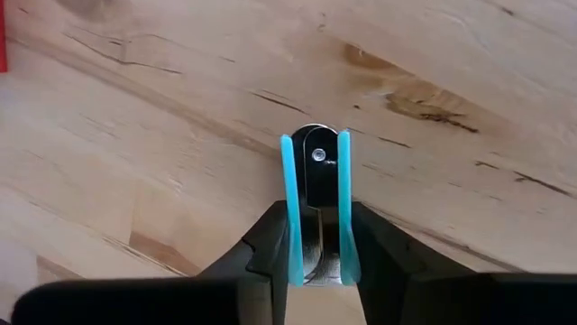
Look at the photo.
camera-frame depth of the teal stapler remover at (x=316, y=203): 10.1cm
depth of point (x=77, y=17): 11.1cm
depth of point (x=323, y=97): 10.3cm
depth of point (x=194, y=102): 11.5cm
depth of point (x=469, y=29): 8.5cm
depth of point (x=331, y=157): 10.1cm
